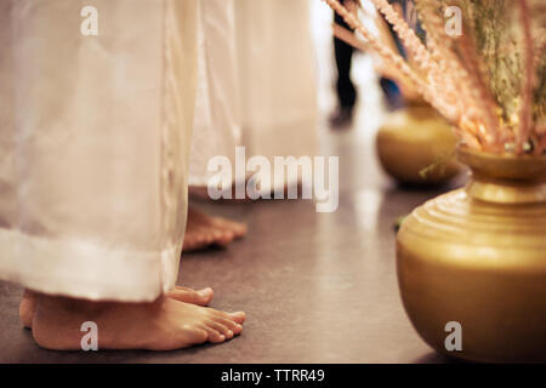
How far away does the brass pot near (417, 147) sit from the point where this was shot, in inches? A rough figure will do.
Looks like 134 in.
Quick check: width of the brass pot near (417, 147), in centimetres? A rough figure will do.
I'd put it at 24 cm.
